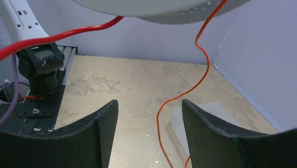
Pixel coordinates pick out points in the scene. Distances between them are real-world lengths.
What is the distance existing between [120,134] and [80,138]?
337mm

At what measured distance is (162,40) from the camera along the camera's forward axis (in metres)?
0.748

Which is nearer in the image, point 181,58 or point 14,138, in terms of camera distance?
point 14,138

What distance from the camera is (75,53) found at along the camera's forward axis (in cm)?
66.0

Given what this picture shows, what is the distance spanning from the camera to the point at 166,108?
0.499m

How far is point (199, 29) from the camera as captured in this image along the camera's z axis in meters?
0.755

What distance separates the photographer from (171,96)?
0.555 metres

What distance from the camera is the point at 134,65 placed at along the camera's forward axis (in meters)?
0.669

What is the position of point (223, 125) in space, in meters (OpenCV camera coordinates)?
(0.039, 0.021, 0.082)

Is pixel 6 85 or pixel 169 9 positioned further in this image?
pixel 6 85

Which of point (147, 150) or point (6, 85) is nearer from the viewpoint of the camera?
point (147, 150)

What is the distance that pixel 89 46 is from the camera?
68.4cm

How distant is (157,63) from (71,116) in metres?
0.459

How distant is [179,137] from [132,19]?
1.693ft

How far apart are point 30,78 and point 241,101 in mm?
724

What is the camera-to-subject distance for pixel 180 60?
2.785ft

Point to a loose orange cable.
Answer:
(208, 63)

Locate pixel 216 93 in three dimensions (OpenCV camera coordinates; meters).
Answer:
(0.275, 0.029, 0.640)
